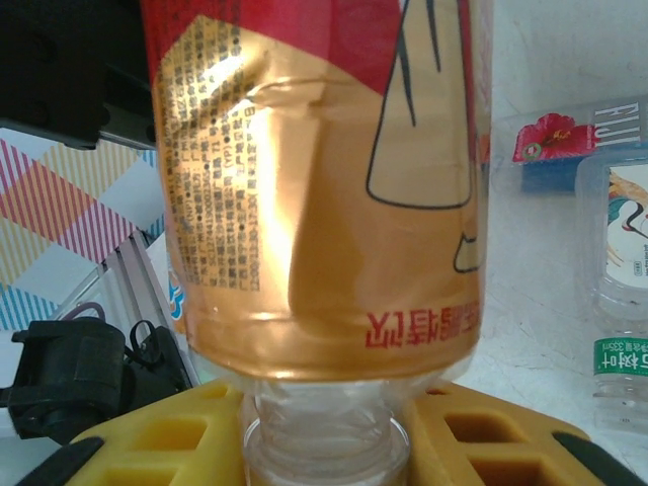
**Question:** The point at (x=140, y=177) from the label @ (x=324, y=182), distance? No need to be exact. Say it as you would aloud.
**Answer:** Fifty-nine centimetres

**Question:** The point at (x=577, y=118) from the point at (x=428, y=291), distance? No need to be exact. Say it as you would aloud.
**Answer:** Twenty-eight centimetres

**Question:** The point at (x=647, y=324) from the point at (x=222, y=282), distance? No need to be exact. Say it as you would aloud.
**Answer:** Twenty-three centimetres

